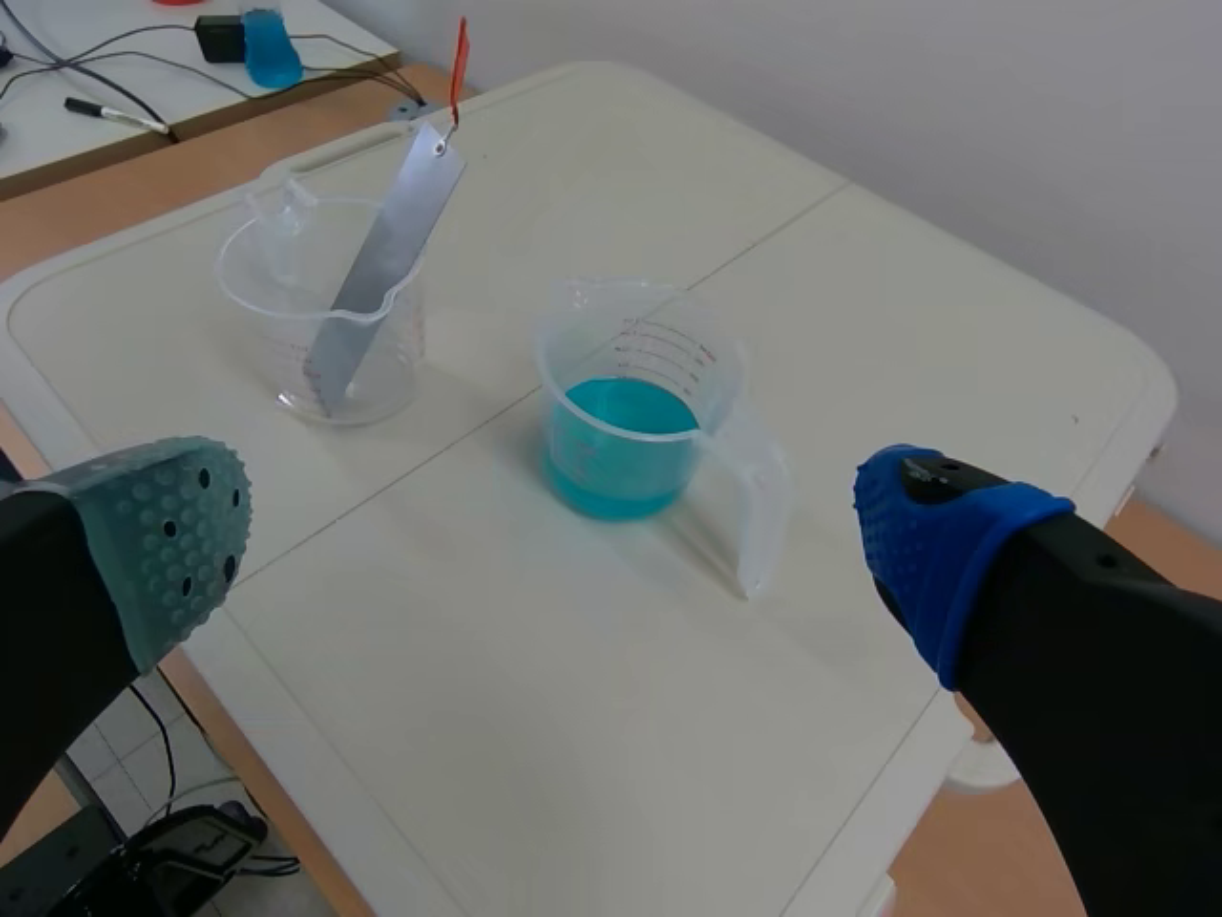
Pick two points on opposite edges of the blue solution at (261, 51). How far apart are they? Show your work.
Actual size: about 6.1 cm
Endpoints: (244, 59), (288, 40)
Size in pixels = sqrt((288 - 244)^2 + (59 - 40)^2) = 48 px
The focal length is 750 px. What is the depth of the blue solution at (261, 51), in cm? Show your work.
Distance = focal length * actual size / size in pixels = 750 * 6.1 / 48 = 95.3 cm
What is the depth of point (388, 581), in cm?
34.3
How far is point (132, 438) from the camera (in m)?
0.376
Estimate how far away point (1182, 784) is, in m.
0.064
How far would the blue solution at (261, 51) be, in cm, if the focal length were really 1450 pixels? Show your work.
Distance = focal length * actual size / size in pixels = 1450 * 6.1 / 48 = 184.3 cm
